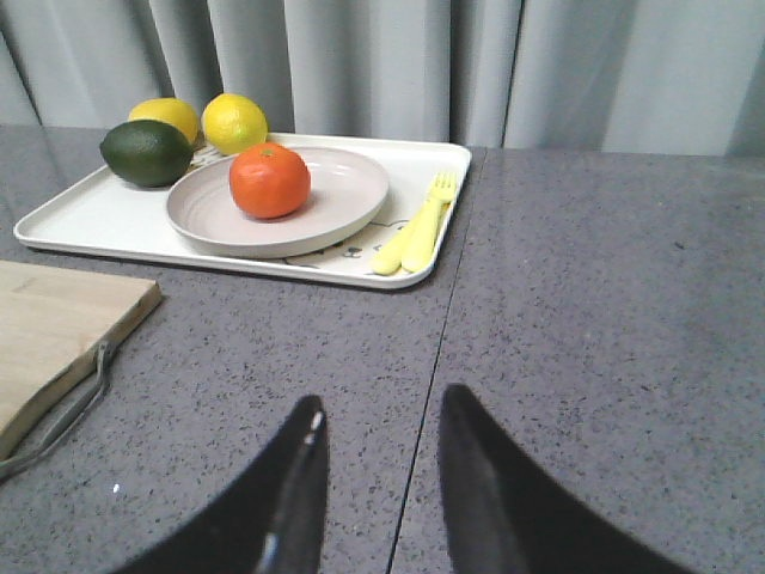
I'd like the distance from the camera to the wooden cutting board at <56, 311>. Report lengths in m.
0.410 metres
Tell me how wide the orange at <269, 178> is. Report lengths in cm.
6.9 centimetres
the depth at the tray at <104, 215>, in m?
0.562 metres
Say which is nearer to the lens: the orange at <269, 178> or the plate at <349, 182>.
The orange
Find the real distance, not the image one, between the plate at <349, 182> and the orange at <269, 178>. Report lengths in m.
0.116 metres
